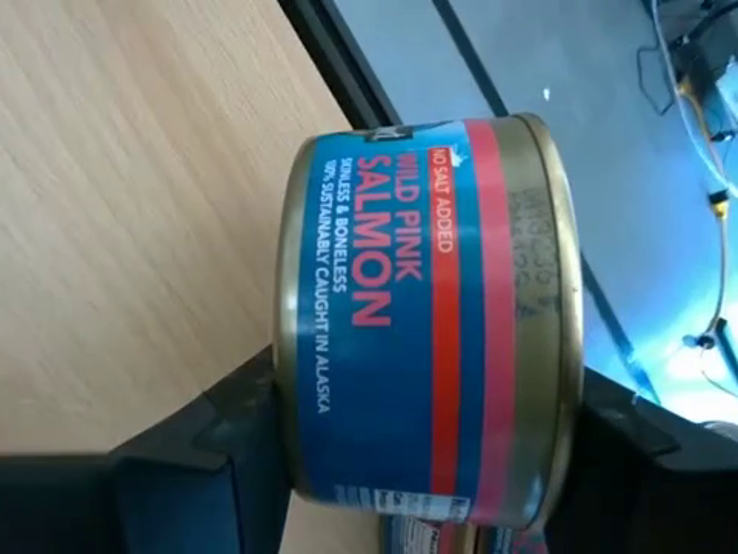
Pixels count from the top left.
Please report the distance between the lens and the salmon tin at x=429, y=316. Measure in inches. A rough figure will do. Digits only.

3

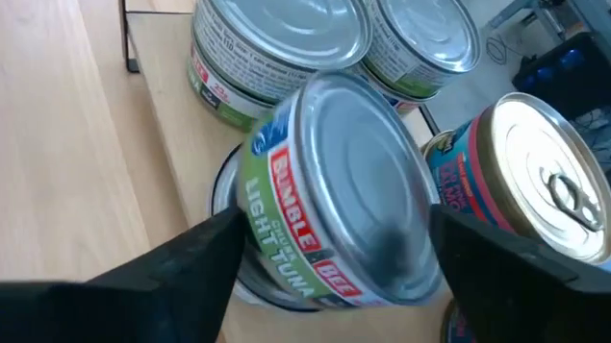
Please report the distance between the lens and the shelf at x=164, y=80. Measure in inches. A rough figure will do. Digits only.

7

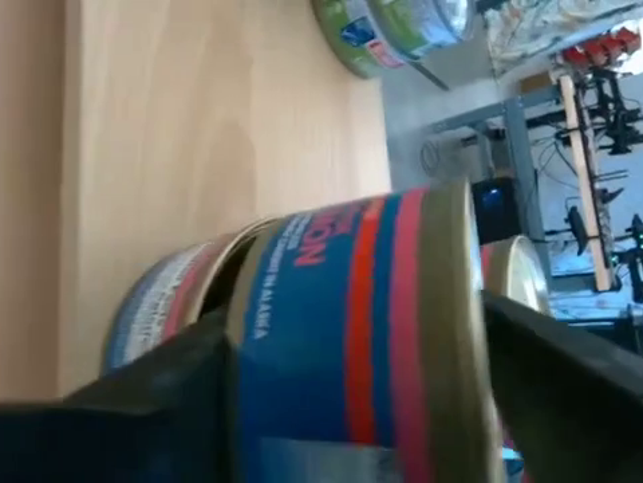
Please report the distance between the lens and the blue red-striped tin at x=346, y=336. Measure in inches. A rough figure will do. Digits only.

3

